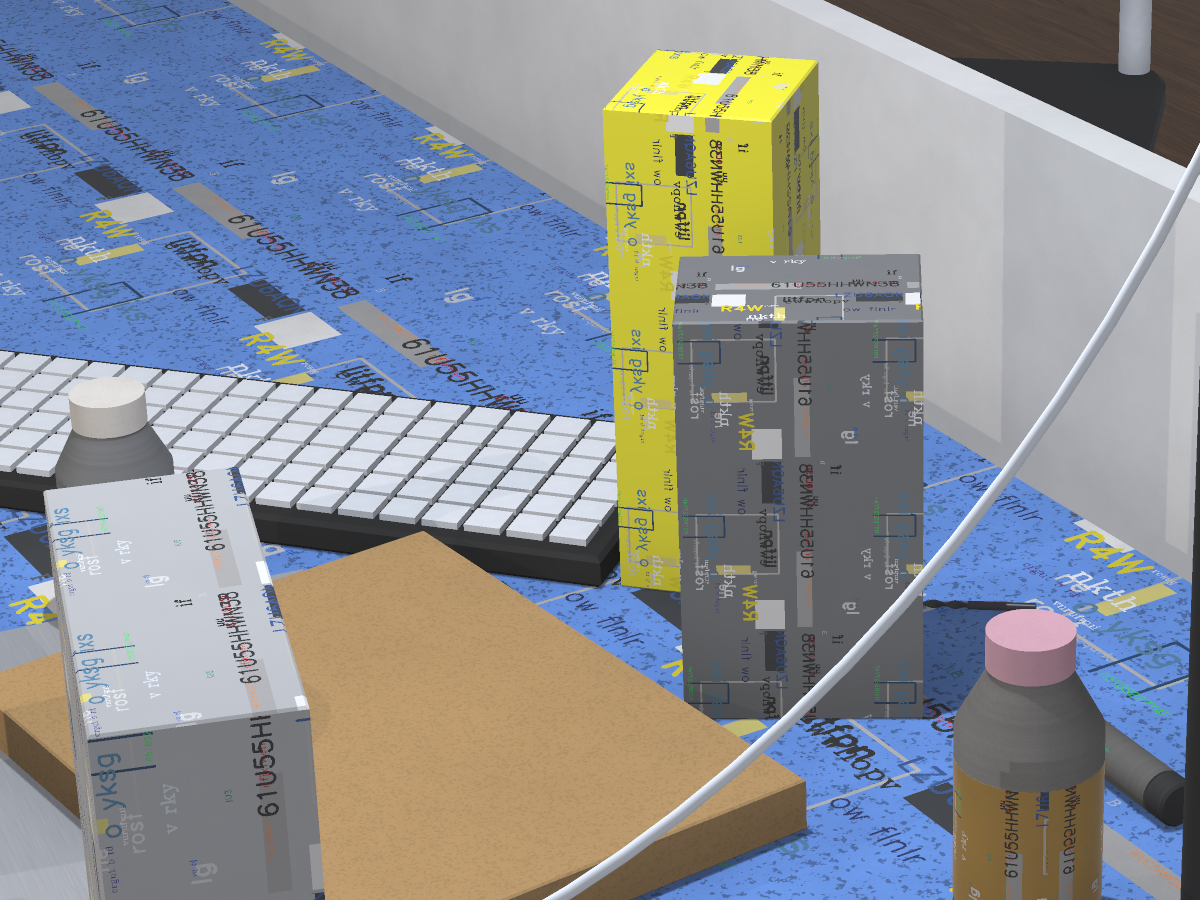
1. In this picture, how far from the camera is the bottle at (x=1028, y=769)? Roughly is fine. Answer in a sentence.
The bottle at (x=1028, y=769) sits about 1.2 meters away.
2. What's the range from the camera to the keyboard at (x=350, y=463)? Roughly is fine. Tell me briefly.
About 1.6 meters from the camera.
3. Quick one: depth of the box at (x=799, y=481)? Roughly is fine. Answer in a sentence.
The depth is 1.3 meters.
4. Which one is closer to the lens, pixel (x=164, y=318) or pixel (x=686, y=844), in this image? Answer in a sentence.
Pixel (x=686, y=844) is closer to the camera.
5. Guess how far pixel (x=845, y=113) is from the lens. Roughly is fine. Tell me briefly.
Around 1.7 meters.
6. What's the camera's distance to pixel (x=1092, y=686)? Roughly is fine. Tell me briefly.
Estimated at 1.4 meters.
